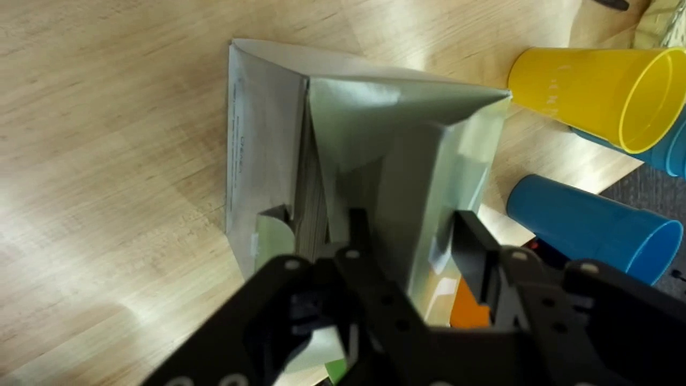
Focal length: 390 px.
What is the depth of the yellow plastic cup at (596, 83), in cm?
34.0
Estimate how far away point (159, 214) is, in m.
0.304
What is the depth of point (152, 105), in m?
0.272
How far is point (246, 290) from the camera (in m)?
0.105
